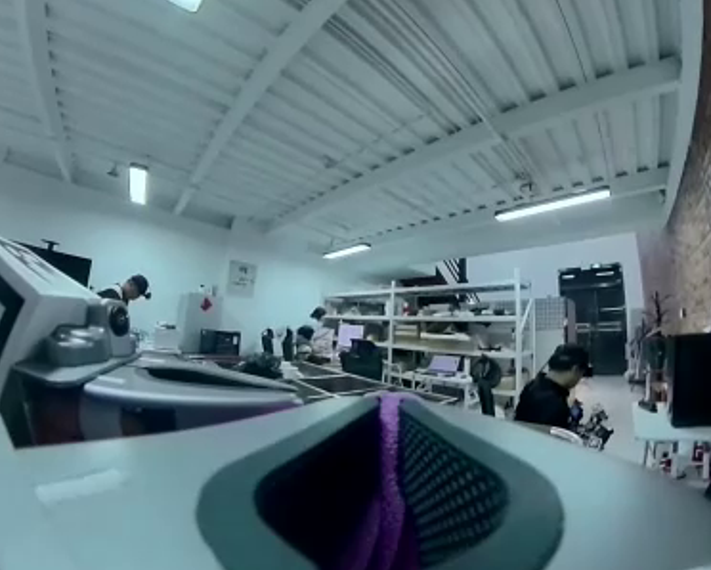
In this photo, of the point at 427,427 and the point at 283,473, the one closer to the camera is the point at 283,473.
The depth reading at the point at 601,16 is 101 centimeters.
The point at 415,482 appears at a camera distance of 10 centimeters.
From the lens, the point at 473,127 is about 234 centimeters away.
